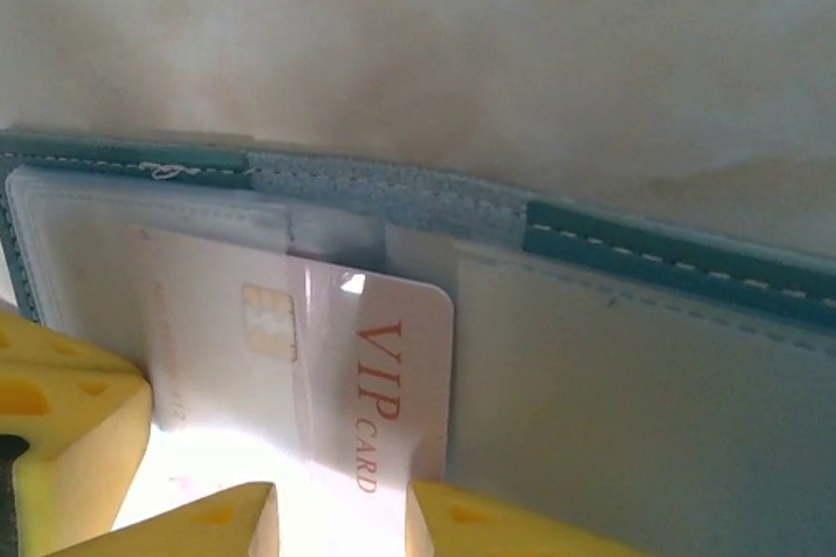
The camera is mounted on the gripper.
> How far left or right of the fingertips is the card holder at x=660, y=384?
Right by 0.039 meters.
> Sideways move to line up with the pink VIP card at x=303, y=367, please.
Left by 0.006 meters.
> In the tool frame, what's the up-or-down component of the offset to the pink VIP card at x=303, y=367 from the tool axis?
Up by 0.016 meters.
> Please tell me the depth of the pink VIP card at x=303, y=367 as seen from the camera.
0.097 meters.
